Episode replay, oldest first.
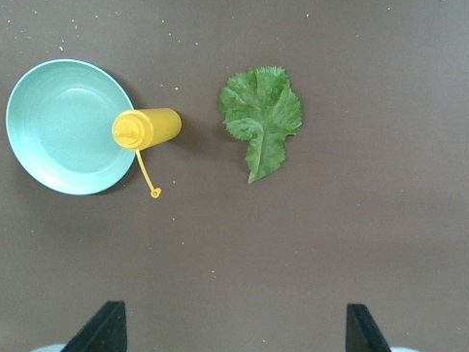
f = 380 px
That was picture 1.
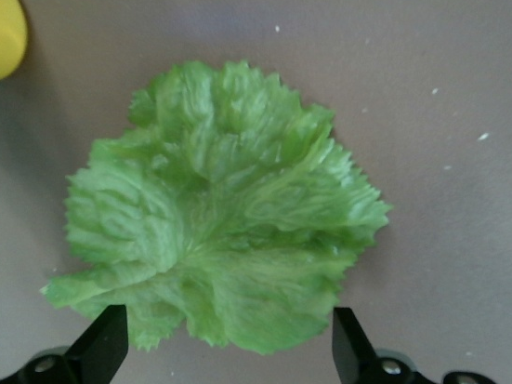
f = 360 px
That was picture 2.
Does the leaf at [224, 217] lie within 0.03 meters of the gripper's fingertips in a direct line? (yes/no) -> No.
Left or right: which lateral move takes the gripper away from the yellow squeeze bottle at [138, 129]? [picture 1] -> Right.
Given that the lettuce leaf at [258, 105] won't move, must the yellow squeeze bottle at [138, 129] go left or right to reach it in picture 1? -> Right.
